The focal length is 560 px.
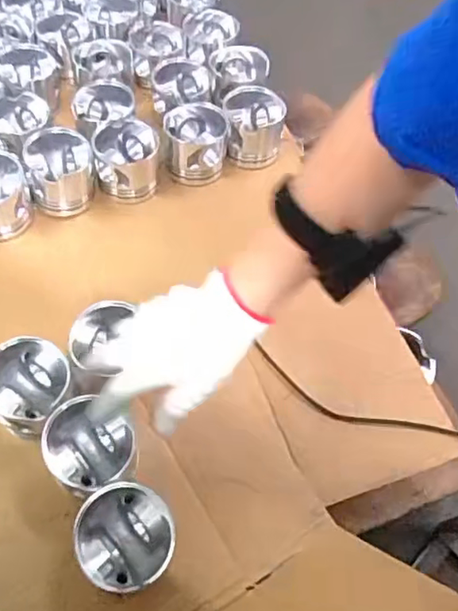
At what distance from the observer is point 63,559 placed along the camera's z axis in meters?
0.538

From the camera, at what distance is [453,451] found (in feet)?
2.116

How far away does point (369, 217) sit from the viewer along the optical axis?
14.65 inches

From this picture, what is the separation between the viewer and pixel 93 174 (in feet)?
2.432

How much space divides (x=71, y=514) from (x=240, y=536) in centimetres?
17.3

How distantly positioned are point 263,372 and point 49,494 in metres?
0.268

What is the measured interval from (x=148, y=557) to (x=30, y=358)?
0.767 feet

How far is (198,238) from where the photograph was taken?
2.624 feet

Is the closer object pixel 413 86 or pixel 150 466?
pixel 413 86

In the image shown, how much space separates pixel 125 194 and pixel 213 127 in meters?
0.161

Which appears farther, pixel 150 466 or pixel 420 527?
pixel 420 527

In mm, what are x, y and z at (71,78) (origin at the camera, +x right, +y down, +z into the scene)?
(-252, -360, 865)

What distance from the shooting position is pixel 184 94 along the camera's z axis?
828 millimetres

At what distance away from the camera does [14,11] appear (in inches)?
33.87

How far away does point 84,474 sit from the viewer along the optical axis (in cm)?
51.8

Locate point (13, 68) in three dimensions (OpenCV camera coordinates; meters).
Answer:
(-0.314, -0.343, 0.782)

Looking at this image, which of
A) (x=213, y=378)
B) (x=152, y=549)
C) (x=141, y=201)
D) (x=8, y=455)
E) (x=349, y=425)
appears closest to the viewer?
(x=213, y=378)

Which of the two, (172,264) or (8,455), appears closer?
(8,455)

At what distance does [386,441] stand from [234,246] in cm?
33.6

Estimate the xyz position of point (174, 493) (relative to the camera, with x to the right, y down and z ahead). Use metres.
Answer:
(-0.059, 0.196, 0.578)

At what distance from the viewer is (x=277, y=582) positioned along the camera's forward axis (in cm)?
53.9

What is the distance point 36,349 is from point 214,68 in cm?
53.7

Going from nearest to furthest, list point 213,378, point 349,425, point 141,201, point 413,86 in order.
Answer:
point 413,86 < point 213,378 < point 349,425 < point 141,201
